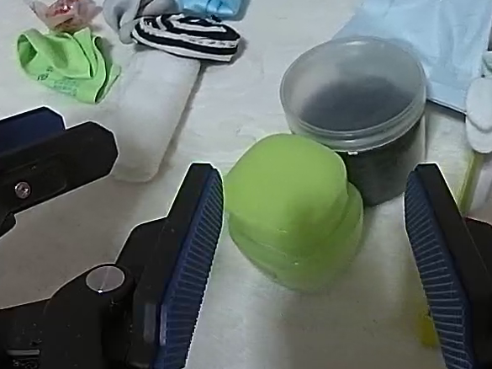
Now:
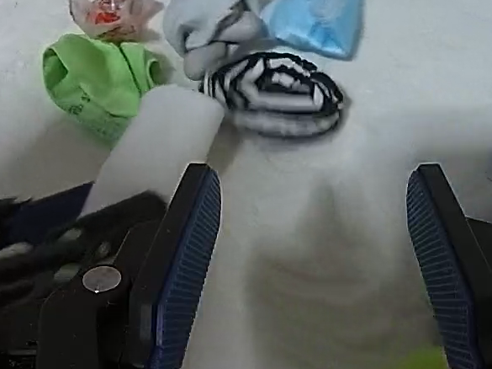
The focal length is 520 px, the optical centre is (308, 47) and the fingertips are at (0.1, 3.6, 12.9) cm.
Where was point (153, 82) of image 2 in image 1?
[99, 52]
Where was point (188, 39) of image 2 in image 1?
[121, 18]
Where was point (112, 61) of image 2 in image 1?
[67, 46]
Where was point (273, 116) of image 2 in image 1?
[182, 52]
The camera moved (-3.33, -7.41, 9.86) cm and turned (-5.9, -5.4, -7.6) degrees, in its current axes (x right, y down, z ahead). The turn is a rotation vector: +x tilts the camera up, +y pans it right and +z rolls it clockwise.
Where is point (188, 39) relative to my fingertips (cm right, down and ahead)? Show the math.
Match in image 1: (121, 18)
Lens distortion: small
Corrected for the turn = (121, 18) rotated by (5.9, 5.4, 7.6) degrees = (181, -56)
Parallax in y = -56 - 39 = -95 px
Pixels from centre = -56 - 47 = -103 px
Depth = (focal length · move down - pixels from centre · move ahead) / parallax = (520 · (-7.41) - (-103) · 9.86) / (-95) = (-3853.2 - (-1015.58)) / (-95) = -2837.62 / (-95) = 29.9 cm
Right of the camera = (x - centre x) · depth / focal length = (188 - 308) · 29.9 / 520 = -6.9 cm
Down from the camera = (y - centre y) · depth / focal length = (39 - 47) · 29.9 / 520 = -0.5 cm
From the fingertips = (right, down, depth) - fingertips = (-6.9, -0.5, 29.9) - (0.1, 3.6, 12.9) = (-7.0, -4.1, 17.0) cm
Would closing now pinch that exact spot? no
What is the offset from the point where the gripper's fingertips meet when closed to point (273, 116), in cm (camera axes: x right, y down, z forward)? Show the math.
Match in image 1: (182, 52)
Lens distortion: small
Corrected for the turn = (182, 52) rotated by (5.9, 5.4, 7.6) degrees = (236, -15)
Parallax in y = -15 - 116 = -131 px
Pixels from centre = -15 - 47 = -62 px
Depth = (focal length · move down - pixels from centre · move ahead) / parallax = (520 · (-7.41) - (-62) · 9.86) / (-131) = (-3853.2 - (-611.32)) / (-131) = -3241.88 / (-131) = 24.7 cm
Right of the camera = (x - centre x) · depth / focal length = (273 - 308) · 24.7 / 520 = -1.7 cm
Down from the camera = (y - centre y) · depth / focal length = (116 - 47) · 24.7 / 520 = 3.3 cm
From the fingertips = (right, down, depth) - fingertips = (-1.7, 3.3, 24.7) - (0.1, 3.6, 12.9) = (-1.8, -0.3, 11.8) cm
Would closing now pinch that exact spot? no
